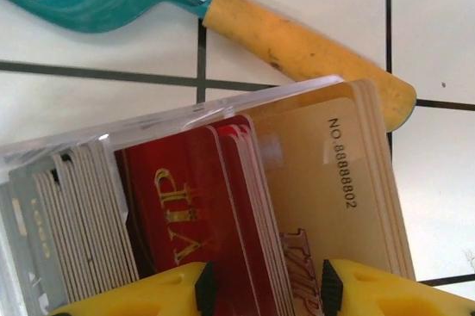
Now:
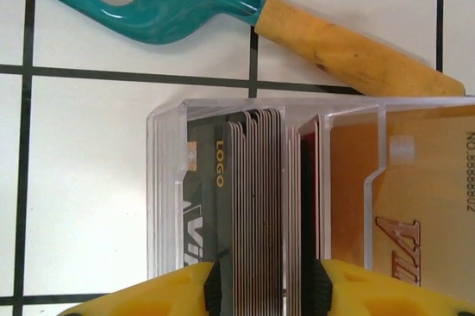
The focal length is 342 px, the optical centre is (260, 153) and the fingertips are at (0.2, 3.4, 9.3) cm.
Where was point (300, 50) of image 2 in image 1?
[253, 47]
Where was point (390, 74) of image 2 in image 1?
[346, 75]
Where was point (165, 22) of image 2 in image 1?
[97, 8]
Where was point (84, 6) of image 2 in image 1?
out of view
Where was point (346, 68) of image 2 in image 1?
[303, 68]
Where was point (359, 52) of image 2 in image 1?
[315, 52]
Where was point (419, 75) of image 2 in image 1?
[373, 77]
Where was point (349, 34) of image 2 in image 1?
[305, 32]
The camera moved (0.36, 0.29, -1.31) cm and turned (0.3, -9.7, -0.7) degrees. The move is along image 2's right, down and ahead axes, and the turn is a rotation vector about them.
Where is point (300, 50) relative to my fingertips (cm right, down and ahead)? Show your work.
In image 1: (253, 47)
Lens distortion: small
Without the rotation = (253, 47) rotated by (-0.3, 9.7, 0.7) degrees = (313, 48)
Parallax in x = 313 - 300 = 13 px
Pixels from centre = 313 - 260 = 53 px
Depth = (focal length * move right - pixels from centre * move ahead) / parallax = (342 * 0.36 - 53 * (-1.31)) / 13 = (123.12 - (-69.43)) / 13 = 192.55 / 13 = 14.8 cm
Right of the camera = (x - centre x) * depth / focal length = (300 - 260) * 14.8 / 342 = 1.7 cm
Down from the camera = (y - centre y) * depth / focal length = (50 - 153) * 14.8 / 342 = -4.5 cm
From the fingertips = (right, down, depth) - fingertips = (1.7, -4.5, 14.8) - (0.2, 3.4, 9.3) = (1.5, -7.9, 5.5) cm
Would the fingertips close on that exact spot? no
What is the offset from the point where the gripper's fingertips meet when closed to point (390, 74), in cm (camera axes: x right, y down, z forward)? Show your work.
In image 1: (346, 75)
Lens distortion: small
Without the rotation = (346, 75) rotated by (-0.3, 9.7, 0.7) degrees = (412, 74)
Parallax in x = 412 - 390 = 22 px
Pixels from centre = 412 - 260 = 152 px
Depth = (focal length * move right - pixels from centre * move ahead) / parallax = (342 * 0.36 - 152 * (-1.31)) / 22 = (123.12 - (-199.12)) / 22 = 322.24 / 22 = 14.6 cm
Right of the camera = (x - centre x) * depth / focal length = (390 - 260) * 14.6 / 342 = 5.5 cm
Down from the camera = (y - centre y) * depth / focal length = (74 - 153) * 14.6 / 342 = -3.4 cm
From the fingertips = (right, down, depth) - fingertips = (5.5, -3.4, 14.6) - (0.2, 3.4, 9.3) = (5.3, -6.8, 5.3) cm
Would the fingertips close on that exact spot? no
